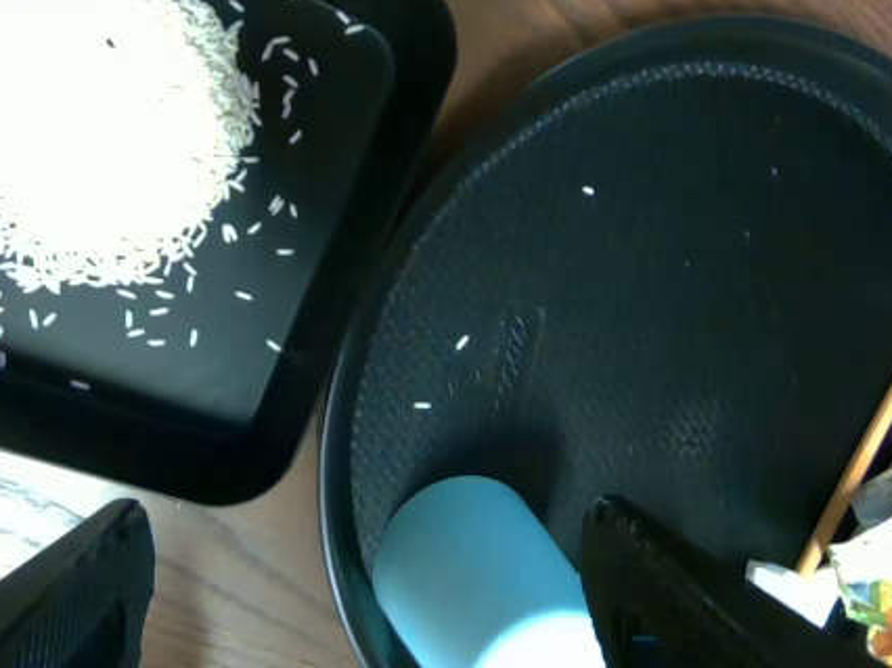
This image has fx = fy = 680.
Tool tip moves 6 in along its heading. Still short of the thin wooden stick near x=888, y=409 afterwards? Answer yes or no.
yes
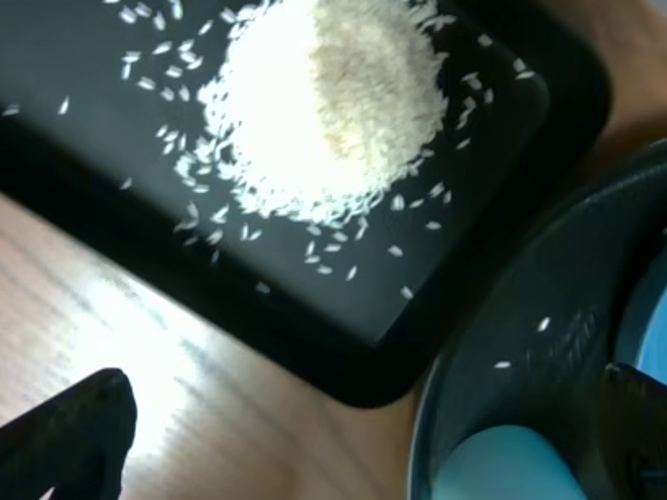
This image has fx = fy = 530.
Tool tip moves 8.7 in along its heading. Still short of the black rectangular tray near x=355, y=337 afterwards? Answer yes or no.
no
